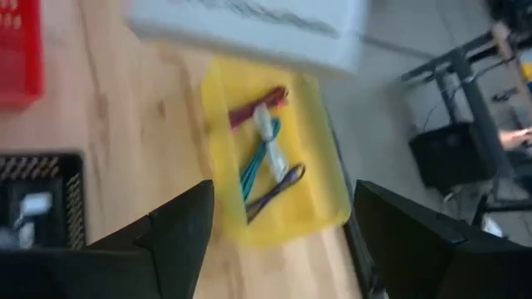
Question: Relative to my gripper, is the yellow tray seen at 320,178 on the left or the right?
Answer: Going by the photo, right.

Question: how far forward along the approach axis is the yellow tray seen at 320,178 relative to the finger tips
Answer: I'd say 31.5 cm.

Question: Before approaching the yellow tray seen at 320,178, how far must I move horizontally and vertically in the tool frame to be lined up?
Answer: The gripper should go 8.3 cm right and 15.0 cm down.

